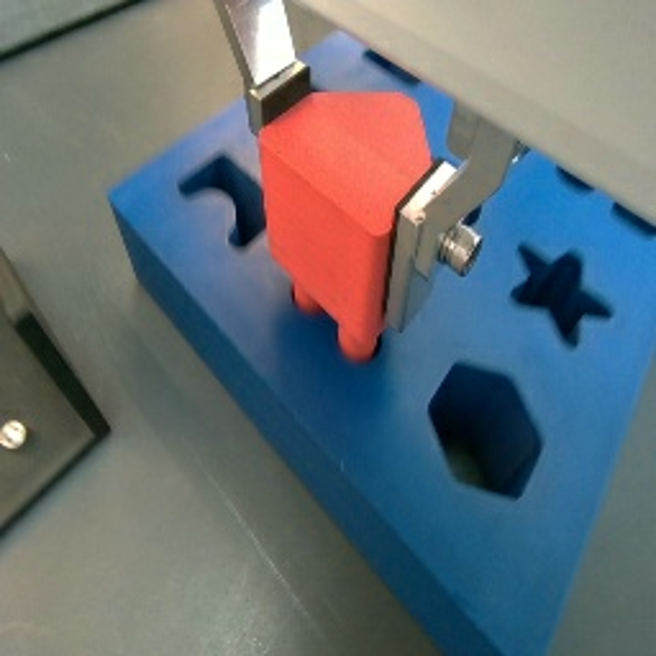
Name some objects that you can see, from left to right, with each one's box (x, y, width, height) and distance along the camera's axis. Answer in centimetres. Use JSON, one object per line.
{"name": "black metal plate", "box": [0, 251, 110, 282], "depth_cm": 19.2}
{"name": "blue shape sorting board", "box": [110, 33, 546, 623], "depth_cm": 19.0}

